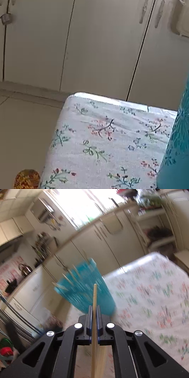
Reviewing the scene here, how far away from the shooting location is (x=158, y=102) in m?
1.14

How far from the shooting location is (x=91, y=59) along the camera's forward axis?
3.647 feet

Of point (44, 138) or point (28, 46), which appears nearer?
point (44, 138)

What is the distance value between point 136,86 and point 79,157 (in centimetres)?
91.2

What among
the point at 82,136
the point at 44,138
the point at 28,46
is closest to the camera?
the point at 82,136

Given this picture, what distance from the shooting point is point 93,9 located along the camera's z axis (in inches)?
39.72

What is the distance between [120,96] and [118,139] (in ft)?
2.86

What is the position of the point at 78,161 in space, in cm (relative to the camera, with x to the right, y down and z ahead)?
(-2.0, 7.8, 24.7)

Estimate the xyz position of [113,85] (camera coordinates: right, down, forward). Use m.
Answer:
(0.100, -0.050, 1.147)

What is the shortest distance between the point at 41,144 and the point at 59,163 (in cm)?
70.4

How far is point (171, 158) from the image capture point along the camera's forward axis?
0.21 meters

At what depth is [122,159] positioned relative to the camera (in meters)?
0.27

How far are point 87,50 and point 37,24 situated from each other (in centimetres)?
30.5

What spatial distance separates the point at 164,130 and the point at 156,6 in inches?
31.13

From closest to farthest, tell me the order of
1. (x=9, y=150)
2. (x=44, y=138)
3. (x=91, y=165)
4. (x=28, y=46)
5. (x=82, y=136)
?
(x=91, y=165), (x=82, y=136), (x=9, y=150), (x=44, y=138), (x=28, y=46)

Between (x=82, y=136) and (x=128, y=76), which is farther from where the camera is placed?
(x=128, y=76)

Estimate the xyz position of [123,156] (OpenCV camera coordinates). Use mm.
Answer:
(37, 80, 271)

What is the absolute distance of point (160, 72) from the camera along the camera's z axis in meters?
1.07

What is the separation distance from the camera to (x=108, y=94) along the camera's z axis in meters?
1.18

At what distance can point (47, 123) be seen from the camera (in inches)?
41.21

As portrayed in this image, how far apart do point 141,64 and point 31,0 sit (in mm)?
661

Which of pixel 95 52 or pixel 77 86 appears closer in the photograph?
pixel 95 52

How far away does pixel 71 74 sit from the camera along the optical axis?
116.7 centimetres
